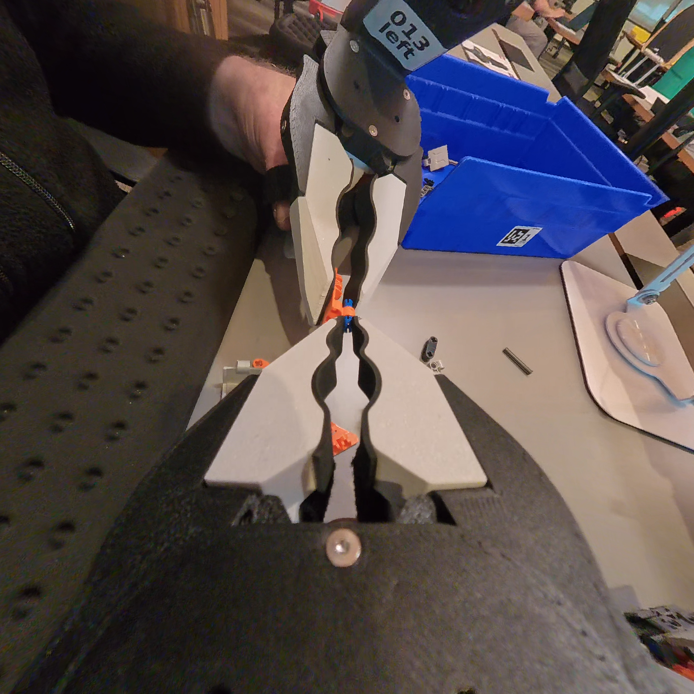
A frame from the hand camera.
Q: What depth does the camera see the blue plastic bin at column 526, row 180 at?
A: 0.246m.
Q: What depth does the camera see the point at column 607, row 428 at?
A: 0.269m.
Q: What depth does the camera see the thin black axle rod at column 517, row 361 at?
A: 0.272m.
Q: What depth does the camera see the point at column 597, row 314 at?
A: 0.348m.
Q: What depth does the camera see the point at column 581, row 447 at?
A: 0.250m.
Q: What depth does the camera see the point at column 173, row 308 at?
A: 0.182m.
